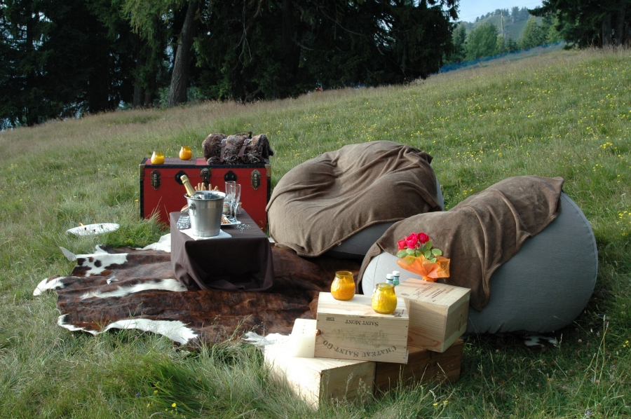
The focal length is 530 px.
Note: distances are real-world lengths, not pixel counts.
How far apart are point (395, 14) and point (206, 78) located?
23.3ft

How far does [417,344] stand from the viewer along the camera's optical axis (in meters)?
2.74

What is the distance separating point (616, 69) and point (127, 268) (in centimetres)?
973

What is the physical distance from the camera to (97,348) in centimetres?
294

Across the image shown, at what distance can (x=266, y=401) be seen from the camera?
2.43m

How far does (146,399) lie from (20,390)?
68cm

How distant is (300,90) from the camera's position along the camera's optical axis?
18.6 metres

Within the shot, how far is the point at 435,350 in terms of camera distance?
8.84 feet

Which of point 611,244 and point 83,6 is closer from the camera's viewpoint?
point 611,244

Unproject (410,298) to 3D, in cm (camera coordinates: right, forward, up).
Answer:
(50, 280, -47)

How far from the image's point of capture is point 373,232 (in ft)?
14.3

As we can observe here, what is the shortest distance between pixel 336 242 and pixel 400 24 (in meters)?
15.4

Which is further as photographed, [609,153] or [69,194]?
[69,194]

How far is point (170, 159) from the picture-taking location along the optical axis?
20.5 feet

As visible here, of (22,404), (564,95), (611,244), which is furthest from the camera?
(564,95)

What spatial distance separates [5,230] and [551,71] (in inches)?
397

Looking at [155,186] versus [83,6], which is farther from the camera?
[83,6]

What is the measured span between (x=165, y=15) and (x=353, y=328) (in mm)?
16587

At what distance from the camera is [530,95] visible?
9477 mm

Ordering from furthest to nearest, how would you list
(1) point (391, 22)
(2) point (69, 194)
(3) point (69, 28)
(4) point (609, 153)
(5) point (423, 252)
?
(3) point (69, 28) → (1) point (391, 22) → (2) point (69, 194) → (4) point (609, 153) → (5) point (423, 252)

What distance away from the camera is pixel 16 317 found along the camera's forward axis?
348 cm

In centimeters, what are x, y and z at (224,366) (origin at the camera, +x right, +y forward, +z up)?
(-47, 271, -80)

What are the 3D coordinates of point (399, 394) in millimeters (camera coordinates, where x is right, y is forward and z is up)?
(408, 2564, -891)
